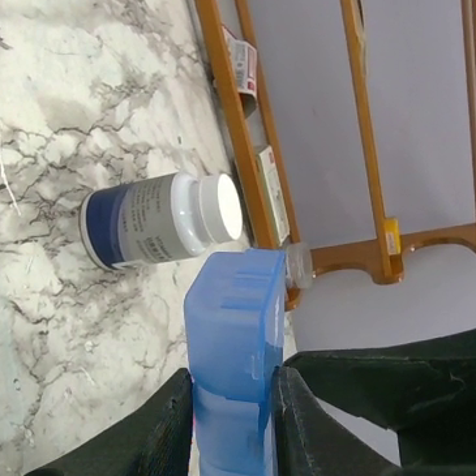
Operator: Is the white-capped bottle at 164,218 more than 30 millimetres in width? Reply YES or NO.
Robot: YES.
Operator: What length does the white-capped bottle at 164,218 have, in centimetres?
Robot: About 9.4 centimetres.
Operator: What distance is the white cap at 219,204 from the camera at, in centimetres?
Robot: About 28.0 centimetres.
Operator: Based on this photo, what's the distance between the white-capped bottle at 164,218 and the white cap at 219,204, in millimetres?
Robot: About 32 millimetres.
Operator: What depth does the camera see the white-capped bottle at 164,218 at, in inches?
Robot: About 11.2 inches.
